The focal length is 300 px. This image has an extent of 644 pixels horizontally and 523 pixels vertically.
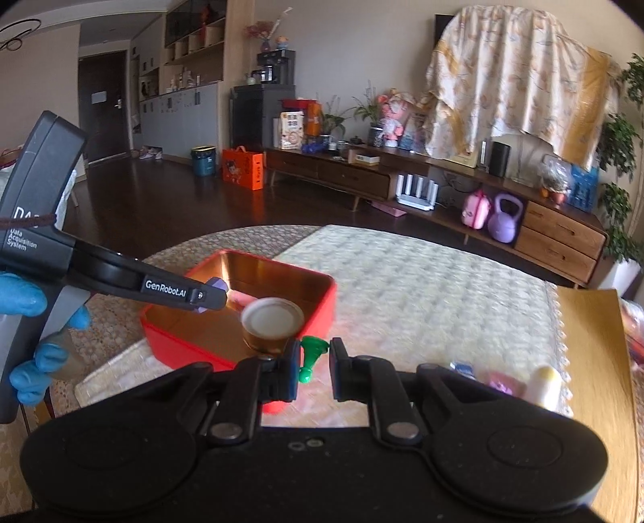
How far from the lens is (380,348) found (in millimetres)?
363

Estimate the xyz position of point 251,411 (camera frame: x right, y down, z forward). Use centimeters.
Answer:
(-1.5, 3.2, 6.3)

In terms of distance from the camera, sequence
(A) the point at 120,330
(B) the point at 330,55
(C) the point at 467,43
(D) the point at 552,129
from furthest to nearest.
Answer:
(B) the point at 330,55 → (C) the point at 467,43 → (D) the point at 552,129 → (A) the point at 120,330

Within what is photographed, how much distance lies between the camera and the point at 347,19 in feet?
5.404

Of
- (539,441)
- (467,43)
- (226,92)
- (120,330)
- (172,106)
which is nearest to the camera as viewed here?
(539,441)

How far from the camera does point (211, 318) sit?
38.5cm

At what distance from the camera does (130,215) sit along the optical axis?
1.982m

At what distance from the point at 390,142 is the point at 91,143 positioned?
4.772 metres

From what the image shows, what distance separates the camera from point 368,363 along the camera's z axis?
0.097 meters

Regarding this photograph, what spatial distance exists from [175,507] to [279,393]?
0.066 metres

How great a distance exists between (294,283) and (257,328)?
3.61 inches

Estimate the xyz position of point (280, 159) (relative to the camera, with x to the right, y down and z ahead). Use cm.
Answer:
(-28.0, -91.1, 223.6)

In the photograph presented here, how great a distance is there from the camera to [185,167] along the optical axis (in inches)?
122.43

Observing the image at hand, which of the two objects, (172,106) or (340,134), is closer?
(340,134)

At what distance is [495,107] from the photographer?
1.270 m

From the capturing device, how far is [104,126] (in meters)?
3.682

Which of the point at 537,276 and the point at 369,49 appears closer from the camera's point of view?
the point at 537,276

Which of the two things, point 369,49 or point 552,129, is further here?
point 369,49

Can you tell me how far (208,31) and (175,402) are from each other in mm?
3531

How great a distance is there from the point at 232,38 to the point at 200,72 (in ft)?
2.816

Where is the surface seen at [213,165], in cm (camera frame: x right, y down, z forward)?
(-101.0, -108.6, 271.9)

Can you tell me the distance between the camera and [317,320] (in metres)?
0.324

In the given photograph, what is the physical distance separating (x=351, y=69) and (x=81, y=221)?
247.6 cm
